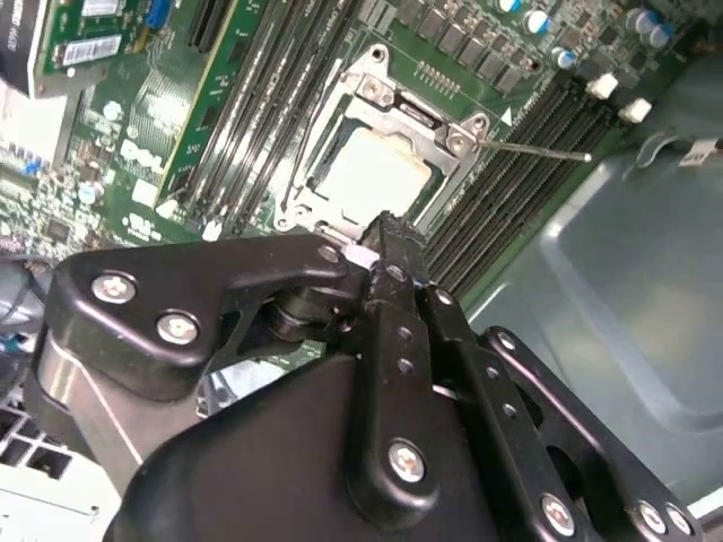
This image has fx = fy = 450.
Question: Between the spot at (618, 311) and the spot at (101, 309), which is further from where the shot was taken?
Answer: The spot at (618, 311).

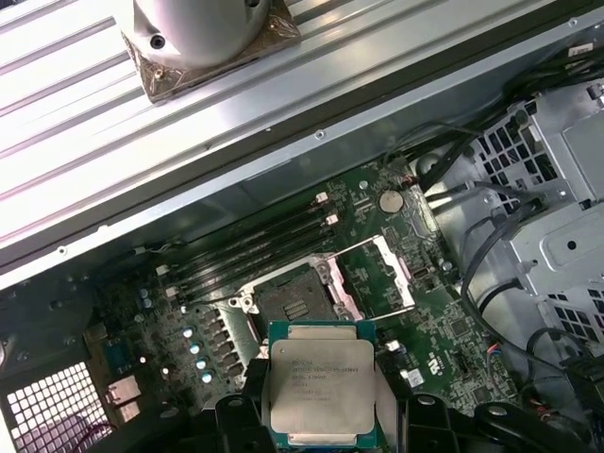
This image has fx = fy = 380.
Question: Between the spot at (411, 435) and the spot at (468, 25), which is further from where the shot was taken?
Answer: The spot at (468, 25).

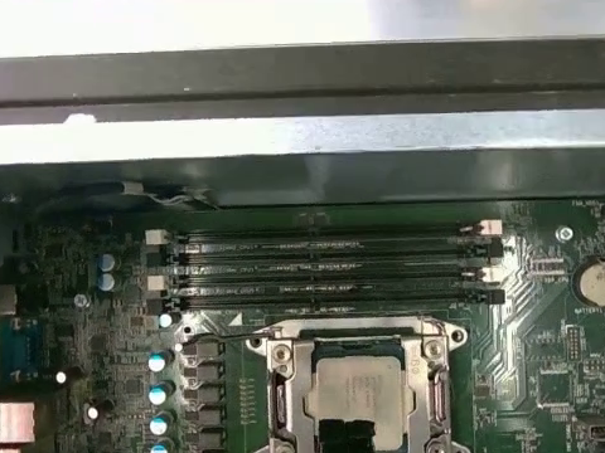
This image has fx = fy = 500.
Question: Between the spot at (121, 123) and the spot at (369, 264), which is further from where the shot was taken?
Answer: The spot at (369, 264).

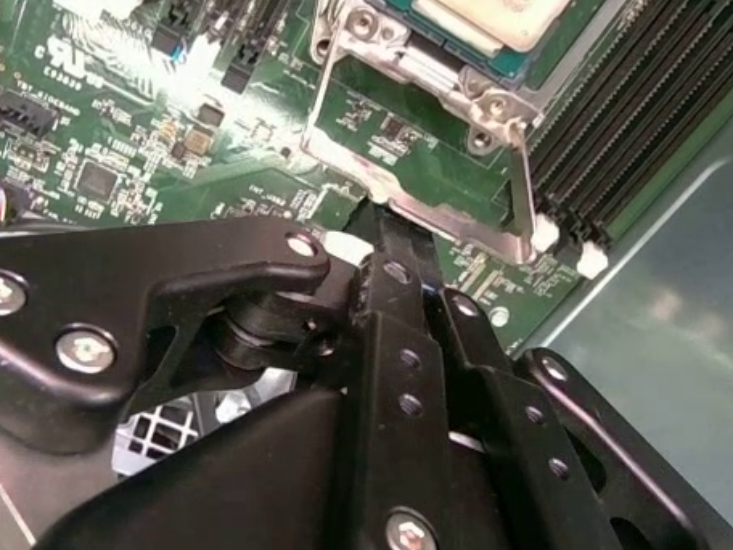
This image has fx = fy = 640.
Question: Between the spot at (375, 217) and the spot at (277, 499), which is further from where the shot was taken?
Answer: The spot at (375, 217).

